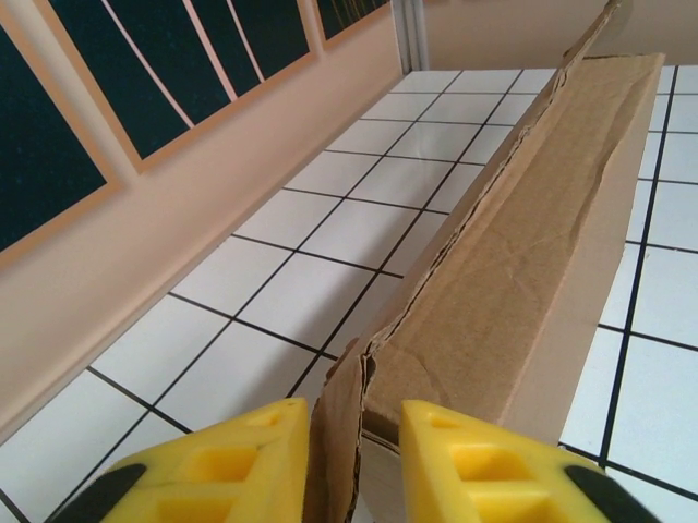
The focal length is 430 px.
Straight-line distance, the surface at (632, 487) to the surface at (378, 423): 198 mm.
Depth comparison of the surface at (145, 244) and the surface at (163, 479): the farther is the surface at (145, 244).
Depth comparison of the surface at (668, 253) and the surface at (243, 467): the farther is the surface at (668, 253).
The surface at (378, 423) is at a depth of 119 mm.
The distance between the lens and the surface at (632, 487) is 230 mm.
